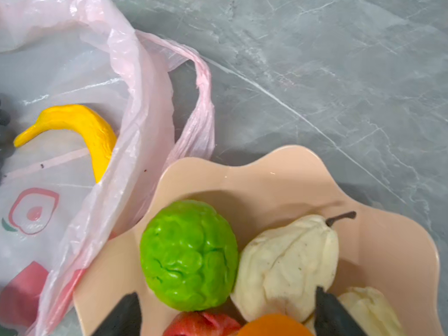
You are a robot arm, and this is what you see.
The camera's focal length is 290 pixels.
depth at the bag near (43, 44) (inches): 11.6
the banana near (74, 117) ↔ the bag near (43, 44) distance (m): 0.075
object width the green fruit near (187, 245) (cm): 6.5
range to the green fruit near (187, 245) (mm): 180
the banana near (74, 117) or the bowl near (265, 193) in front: bowl
